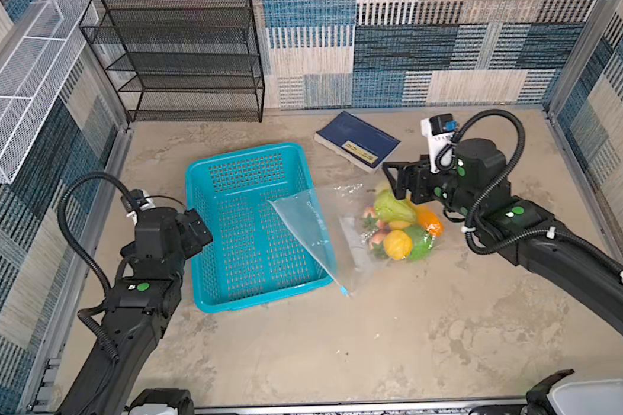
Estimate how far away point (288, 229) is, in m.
0.831
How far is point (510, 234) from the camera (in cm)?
58.5
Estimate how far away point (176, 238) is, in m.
0.654
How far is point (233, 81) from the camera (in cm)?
118.1
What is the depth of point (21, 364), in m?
0.842
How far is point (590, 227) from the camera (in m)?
1.004
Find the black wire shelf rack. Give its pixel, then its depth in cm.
(170, 55), 111.8 cm
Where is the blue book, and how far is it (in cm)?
(357, 141), 114.4 cm
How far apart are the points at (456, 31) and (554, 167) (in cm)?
41.9
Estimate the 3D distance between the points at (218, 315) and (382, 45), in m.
0.723
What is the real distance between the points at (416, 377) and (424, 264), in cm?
22.5
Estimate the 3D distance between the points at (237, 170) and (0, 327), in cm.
51.5
